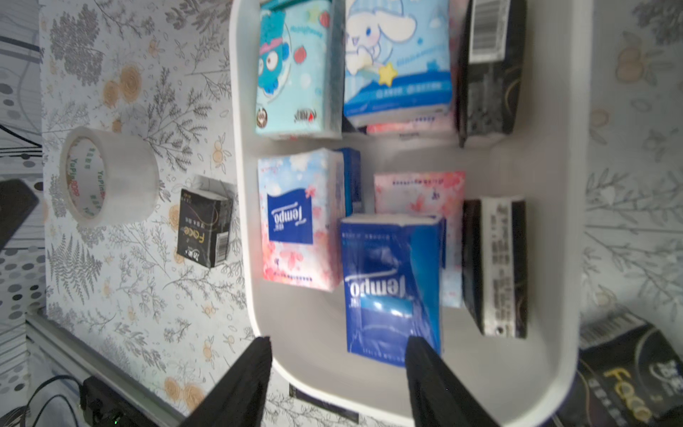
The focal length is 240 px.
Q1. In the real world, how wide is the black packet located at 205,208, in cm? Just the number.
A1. 4.7

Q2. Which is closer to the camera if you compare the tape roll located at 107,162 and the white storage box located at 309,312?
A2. white storage box

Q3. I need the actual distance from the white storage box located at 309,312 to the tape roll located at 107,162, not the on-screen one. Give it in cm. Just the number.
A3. 24.1

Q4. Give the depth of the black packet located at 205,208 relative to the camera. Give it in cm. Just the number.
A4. 22.0

